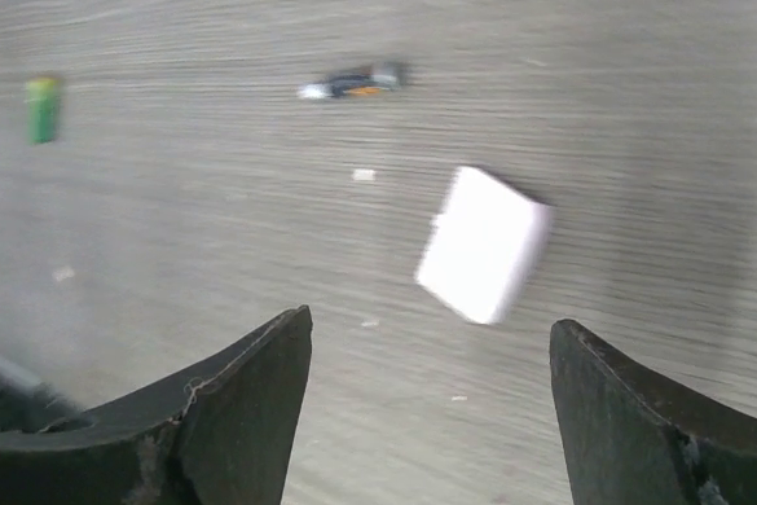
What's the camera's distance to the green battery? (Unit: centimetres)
33.8 cm
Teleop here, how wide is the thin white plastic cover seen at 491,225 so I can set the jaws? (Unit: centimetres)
4.1 cm
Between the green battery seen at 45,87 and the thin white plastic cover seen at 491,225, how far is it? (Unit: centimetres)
30.9 cm
